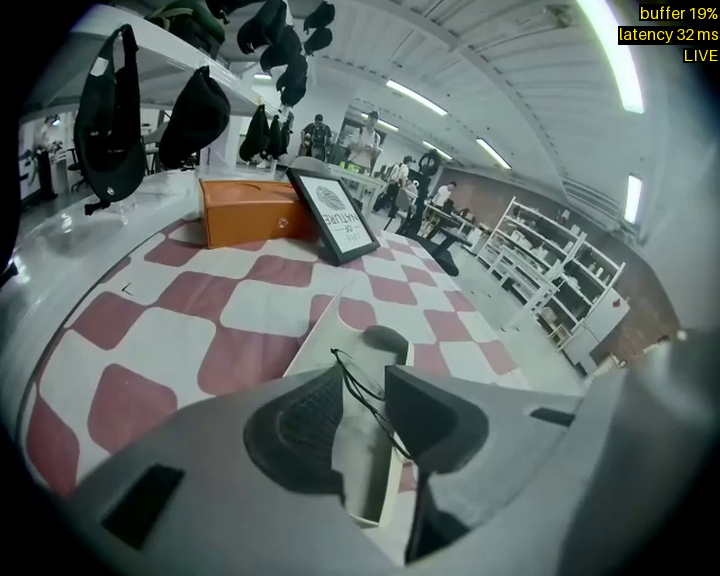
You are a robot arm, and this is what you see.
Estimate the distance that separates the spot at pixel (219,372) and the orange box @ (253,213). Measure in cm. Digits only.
22.4
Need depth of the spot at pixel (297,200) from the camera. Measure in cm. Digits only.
27.4
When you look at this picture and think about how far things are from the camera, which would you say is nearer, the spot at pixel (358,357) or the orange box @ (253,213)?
spot at pixel (358,357)
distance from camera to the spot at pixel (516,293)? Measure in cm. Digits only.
305.6
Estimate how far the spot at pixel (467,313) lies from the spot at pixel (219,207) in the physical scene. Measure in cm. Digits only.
45.4
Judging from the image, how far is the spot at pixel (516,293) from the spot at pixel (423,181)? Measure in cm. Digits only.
382.8
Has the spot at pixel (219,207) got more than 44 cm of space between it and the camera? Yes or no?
no
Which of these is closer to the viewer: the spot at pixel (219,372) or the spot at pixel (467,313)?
spot at pixel (219,372)
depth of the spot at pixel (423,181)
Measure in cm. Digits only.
96.7
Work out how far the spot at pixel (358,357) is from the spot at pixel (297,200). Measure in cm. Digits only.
27.3
